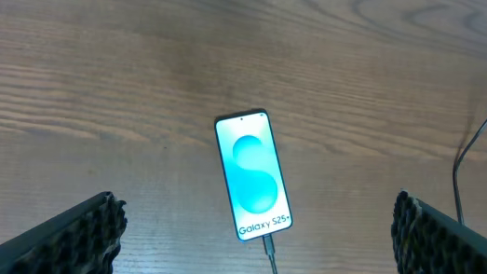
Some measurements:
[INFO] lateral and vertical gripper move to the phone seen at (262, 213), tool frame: right by 0.1 cm / down by 22.3 cm
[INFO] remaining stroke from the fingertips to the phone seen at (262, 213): 21.8 cm
